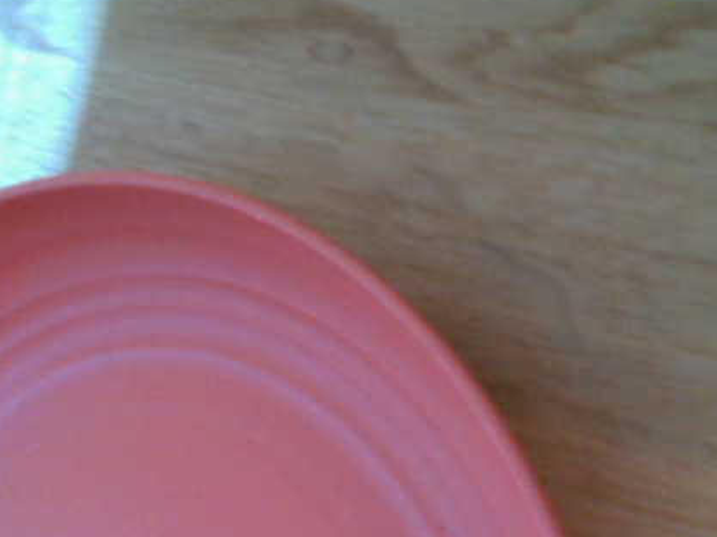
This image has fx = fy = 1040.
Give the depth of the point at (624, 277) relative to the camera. It's 18.6 centimeters away.
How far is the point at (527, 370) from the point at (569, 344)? Somewhere around 0.9 centimeters.
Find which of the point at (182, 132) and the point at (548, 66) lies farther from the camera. The point at (182, 132) is further.
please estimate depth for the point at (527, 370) About 18.9 centimeters from the camera.
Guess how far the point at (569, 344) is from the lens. About 18.7 centimeters from the camera.
